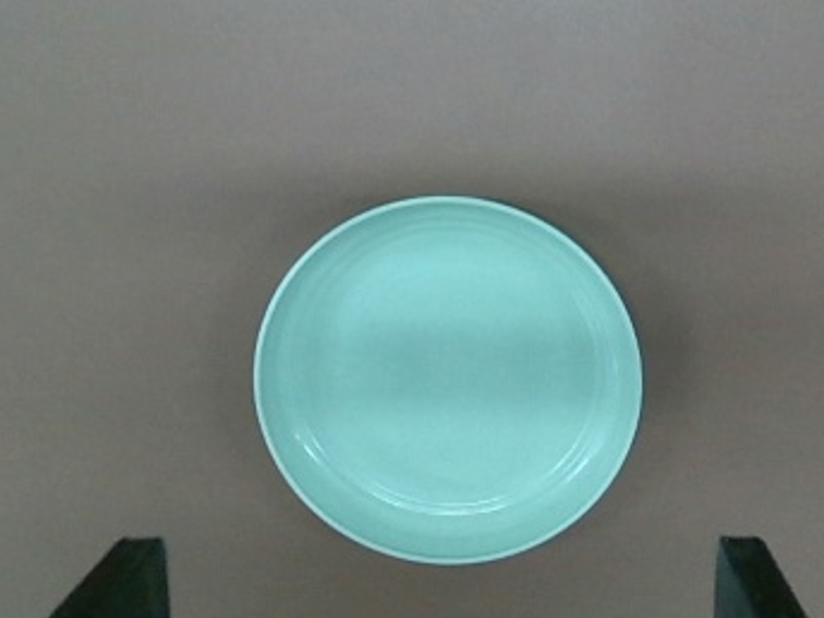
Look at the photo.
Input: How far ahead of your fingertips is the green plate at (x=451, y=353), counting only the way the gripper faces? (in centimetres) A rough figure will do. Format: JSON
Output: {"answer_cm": 33}
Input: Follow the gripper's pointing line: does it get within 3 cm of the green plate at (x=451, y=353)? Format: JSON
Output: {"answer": false}
